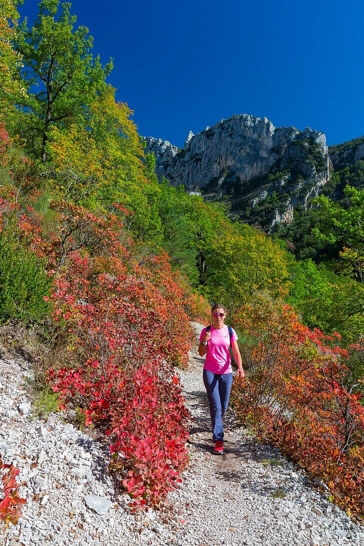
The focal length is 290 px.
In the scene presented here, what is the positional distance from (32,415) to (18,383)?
538 mm

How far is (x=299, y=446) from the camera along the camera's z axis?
13.7 ft

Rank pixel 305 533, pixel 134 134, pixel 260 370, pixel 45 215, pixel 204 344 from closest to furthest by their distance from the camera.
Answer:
pixel 305 533 < pixel 204 344 < pixel 260 370 < pixel 45 215 < pixel 134 134

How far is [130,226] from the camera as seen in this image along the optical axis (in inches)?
634

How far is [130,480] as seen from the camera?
2.63 metres

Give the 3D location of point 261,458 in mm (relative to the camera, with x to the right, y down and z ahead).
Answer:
(1174, 2743, 4234)

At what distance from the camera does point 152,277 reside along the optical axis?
9683 mm

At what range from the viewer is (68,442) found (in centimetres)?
288

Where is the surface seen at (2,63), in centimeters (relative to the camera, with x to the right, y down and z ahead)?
(-560, -655, 891)

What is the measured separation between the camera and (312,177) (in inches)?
2982

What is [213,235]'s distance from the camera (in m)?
27.9

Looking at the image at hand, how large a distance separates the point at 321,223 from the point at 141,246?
8028 mm

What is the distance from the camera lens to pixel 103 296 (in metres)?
5.46

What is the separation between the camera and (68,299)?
4609 mm

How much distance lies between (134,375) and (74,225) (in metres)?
4.36

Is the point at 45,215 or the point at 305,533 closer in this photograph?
the point at 305,533

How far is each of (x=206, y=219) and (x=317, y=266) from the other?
1906 centimetres

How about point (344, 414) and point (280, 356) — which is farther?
point (280, 356)

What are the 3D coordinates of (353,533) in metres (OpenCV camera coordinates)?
(1.89, 2.87, 3.15)

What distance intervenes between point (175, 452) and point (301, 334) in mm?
3235

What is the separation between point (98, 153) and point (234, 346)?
901 centimetres

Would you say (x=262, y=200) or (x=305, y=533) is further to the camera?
(x=262, y=200)

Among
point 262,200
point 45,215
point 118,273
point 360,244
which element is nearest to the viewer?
point 118,273
